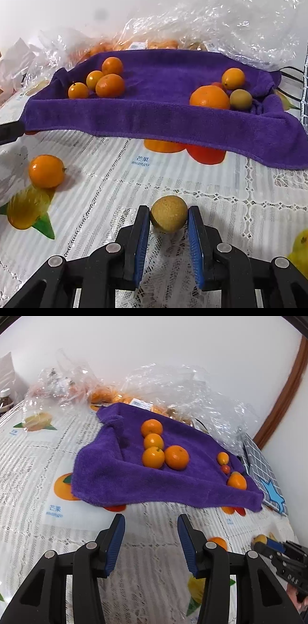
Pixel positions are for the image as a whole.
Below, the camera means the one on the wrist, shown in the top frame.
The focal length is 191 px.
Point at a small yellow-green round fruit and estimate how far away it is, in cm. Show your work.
Pixel: (168, 211)
Edges: (169, 195), (169, 233)
Apparent size = 233 − 195 = 38 px
Actual size ≈ 2.3 cm
Distance from the camera = focal length × actual size ÷ apparent size = 191 × 2.3 ÷ 38 = 11.6 cm
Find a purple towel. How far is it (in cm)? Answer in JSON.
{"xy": [165, 113], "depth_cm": 17.4}
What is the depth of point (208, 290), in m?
0.064
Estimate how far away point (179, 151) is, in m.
0.184
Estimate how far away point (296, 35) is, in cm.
22.0
